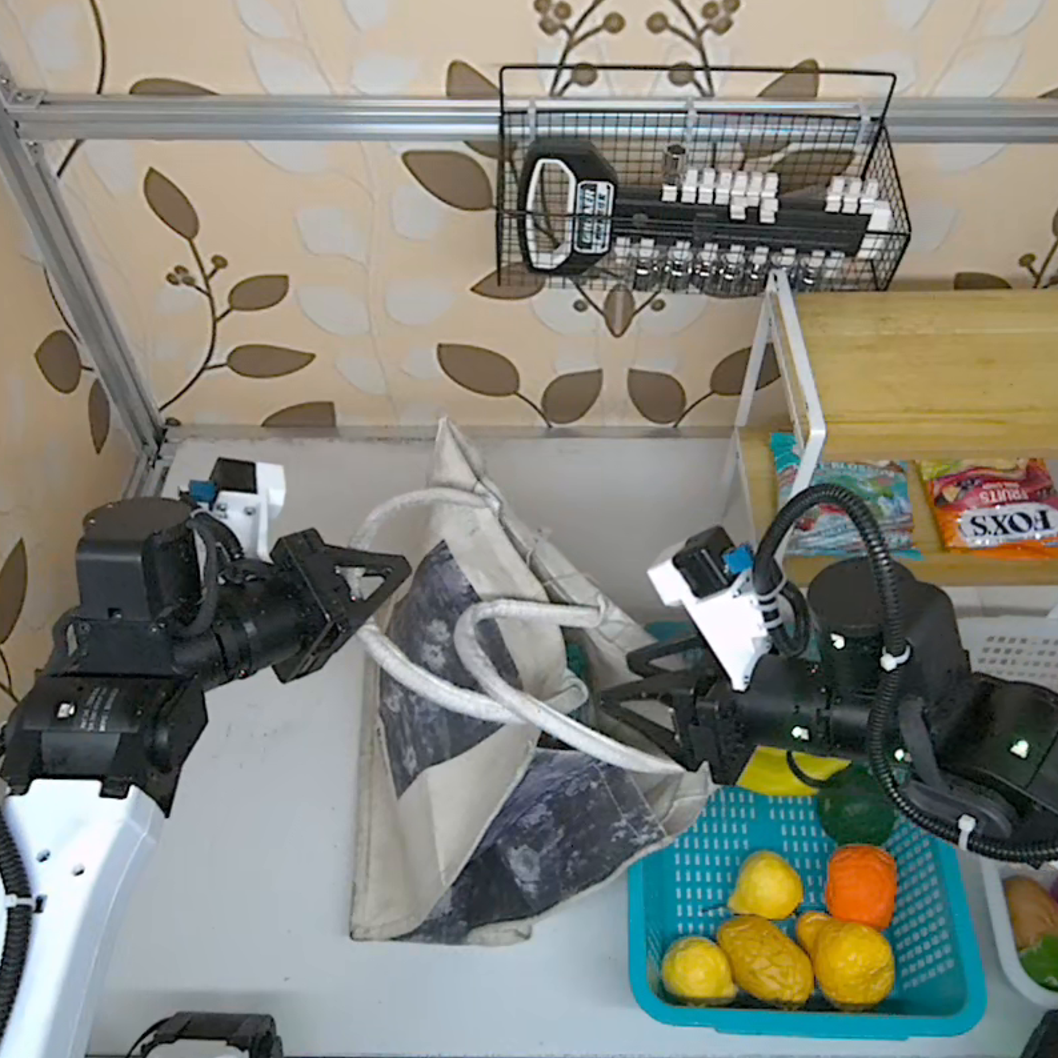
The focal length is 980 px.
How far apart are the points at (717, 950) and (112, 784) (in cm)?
52.2
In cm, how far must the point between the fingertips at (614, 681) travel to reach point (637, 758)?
5.7
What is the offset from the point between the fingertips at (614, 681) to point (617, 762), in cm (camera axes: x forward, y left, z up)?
0.7, -0.2, -5.7
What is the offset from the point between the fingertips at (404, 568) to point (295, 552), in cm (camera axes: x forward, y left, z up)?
-9.3, 5.3, 1.3
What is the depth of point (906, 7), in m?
0.873
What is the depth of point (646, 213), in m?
0.855
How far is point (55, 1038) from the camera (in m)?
0.417
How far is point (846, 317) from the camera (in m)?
0.874
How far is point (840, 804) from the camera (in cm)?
86.8
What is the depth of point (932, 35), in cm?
88.5
